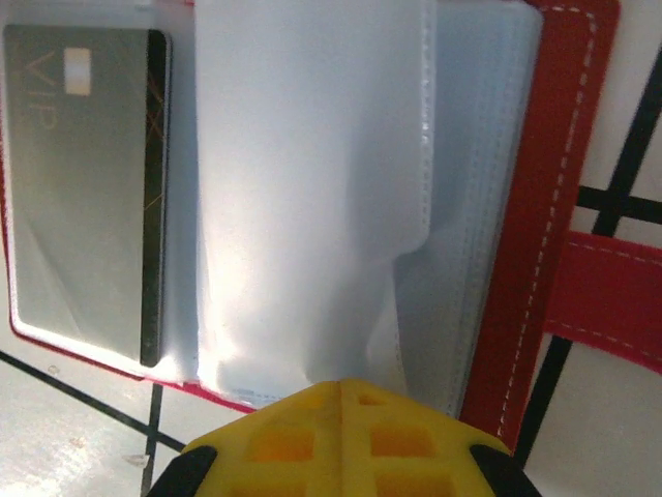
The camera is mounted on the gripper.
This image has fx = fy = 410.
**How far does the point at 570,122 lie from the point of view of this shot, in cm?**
7.5cm

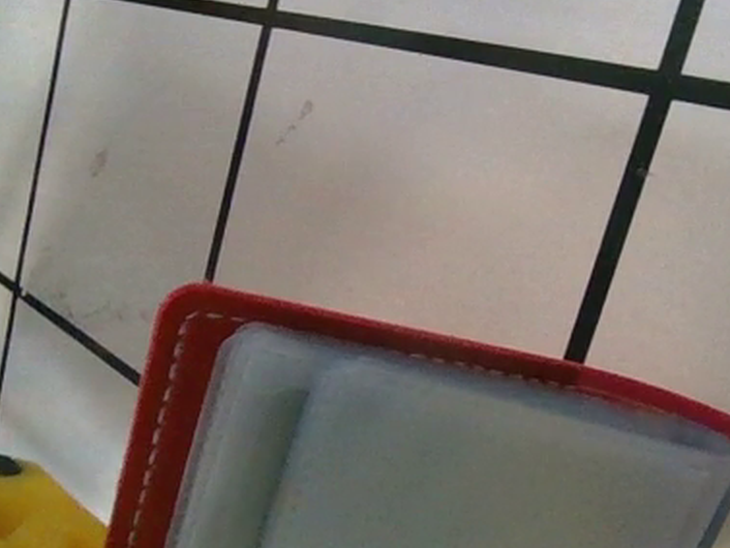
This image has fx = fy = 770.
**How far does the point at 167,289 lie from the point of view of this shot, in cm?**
20.6cm

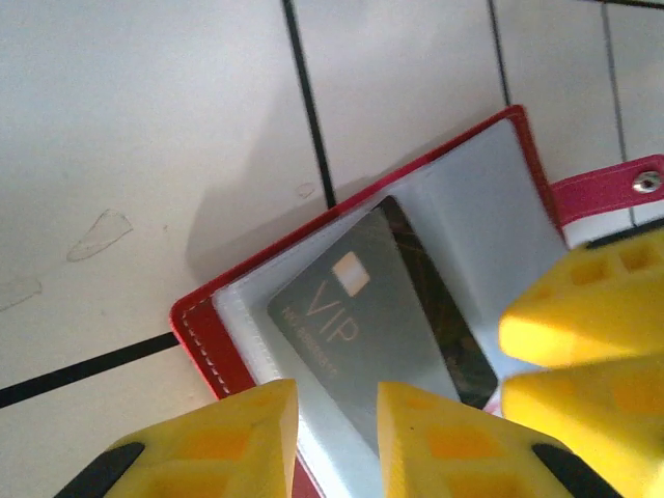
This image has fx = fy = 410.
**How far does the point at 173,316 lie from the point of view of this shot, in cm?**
10.3cm

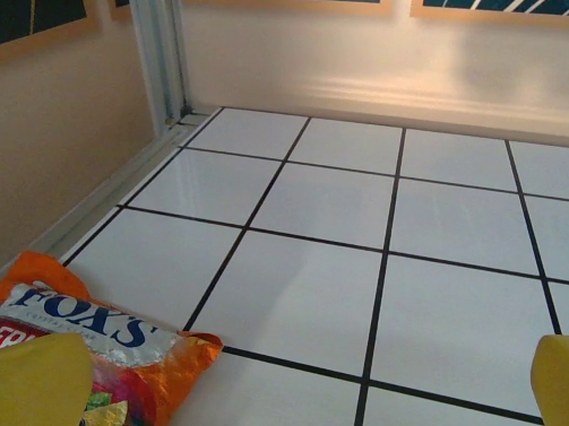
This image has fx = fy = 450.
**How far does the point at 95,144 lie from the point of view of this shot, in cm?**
43.1cm

